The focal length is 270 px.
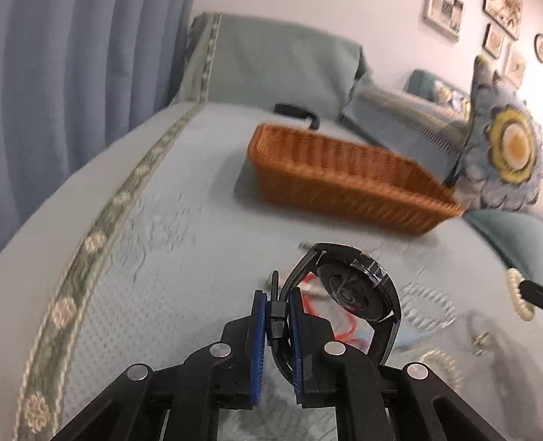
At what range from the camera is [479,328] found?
0.657 feet

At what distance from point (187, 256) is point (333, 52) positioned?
1.22 meters

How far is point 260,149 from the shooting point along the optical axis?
32.9 centimetres

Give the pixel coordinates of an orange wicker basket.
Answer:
(348,175)

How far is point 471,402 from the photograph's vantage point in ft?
0.43

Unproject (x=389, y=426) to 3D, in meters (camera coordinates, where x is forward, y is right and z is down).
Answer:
(0.040, 0.025, 0.044)

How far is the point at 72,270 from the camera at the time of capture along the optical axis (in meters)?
0.18

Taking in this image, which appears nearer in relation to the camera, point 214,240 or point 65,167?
point 214,240

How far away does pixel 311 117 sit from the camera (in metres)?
1.08

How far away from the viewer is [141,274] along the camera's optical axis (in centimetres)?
19.9

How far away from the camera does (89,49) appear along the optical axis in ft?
1.25

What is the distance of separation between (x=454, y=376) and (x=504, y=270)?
0.33 meters

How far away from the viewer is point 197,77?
1010 mm

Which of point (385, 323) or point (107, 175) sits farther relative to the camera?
point (107, 175)

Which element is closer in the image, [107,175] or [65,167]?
[107,175]

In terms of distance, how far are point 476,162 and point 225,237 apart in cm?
55.5

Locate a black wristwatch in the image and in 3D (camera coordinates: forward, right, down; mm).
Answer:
[351, 288], at (115, 36, 31)

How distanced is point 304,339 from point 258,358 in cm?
1.7

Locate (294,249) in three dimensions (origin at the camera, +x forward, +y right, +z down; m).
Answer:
(0.262, 0.023, 0.029)
